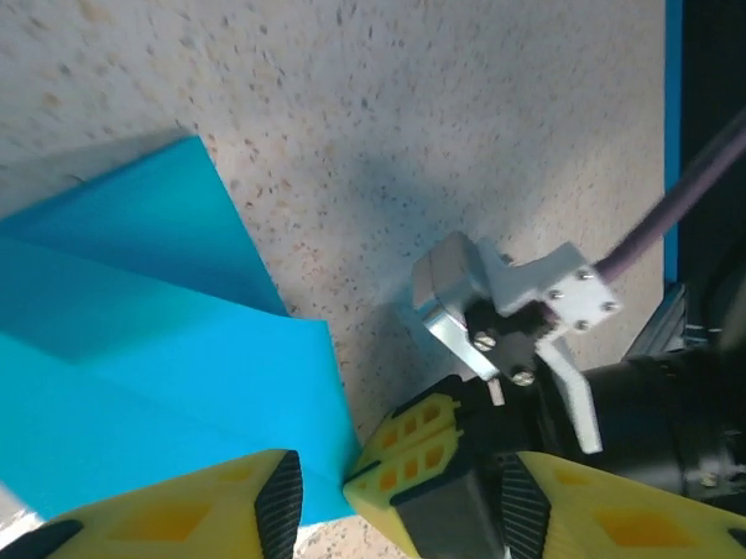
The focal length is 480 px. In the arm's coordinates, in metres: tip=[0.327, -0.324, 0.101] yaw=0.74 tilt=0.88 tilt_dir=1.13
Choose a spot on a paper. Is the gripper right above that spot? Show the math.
Paper: at (146, 343)
Going straight down, the gripper lands at: (208, 378)
Error right in the image ≈ -0.016 m
Error up in the image ≈ 0.014 m
Image right, in the arm's axes = (cos(yaw), sin(yaw)) = (cos(0.74), sin(0.74)) = (0.738, 0.674)
Image up, in the arm's axes = (-sin(yaw), cos(yaw)) = (-0.674, 0.738)
Move = error right * image right + error up * image up = -0.016 * (0.738, 0.674) + 0.014 * (-0.674, 0.738) = (-0.021, 0.000) m
Goal = tip + move = (0.327, -0.324) + (-0.021, 0.000) = (0.306, -0.324) m
Distance to move = sqrt((-0.021)^2 + 0.000^2) = 0.021 m
Lined up (within 0.02 m)? 0.021 >= 0.02, so no
